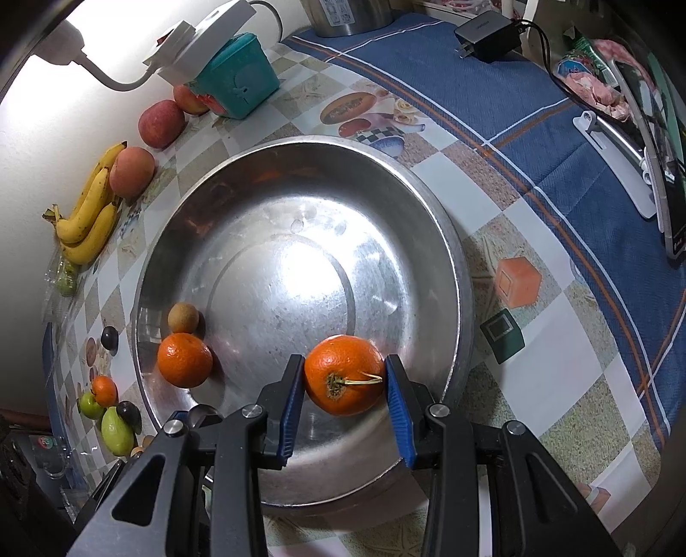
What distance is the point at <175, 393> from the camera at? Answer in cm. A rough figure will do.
Approximately 16 cm
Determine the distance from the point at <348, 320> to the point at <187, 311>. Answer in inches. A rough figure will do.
Approximately 5 in
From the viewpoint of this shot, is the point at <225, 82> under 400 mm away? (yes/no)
Yes
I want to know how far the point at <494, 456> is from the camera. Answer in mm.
Approximately 60 mm
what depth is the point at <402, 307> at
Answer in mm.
Approximately 141 mm
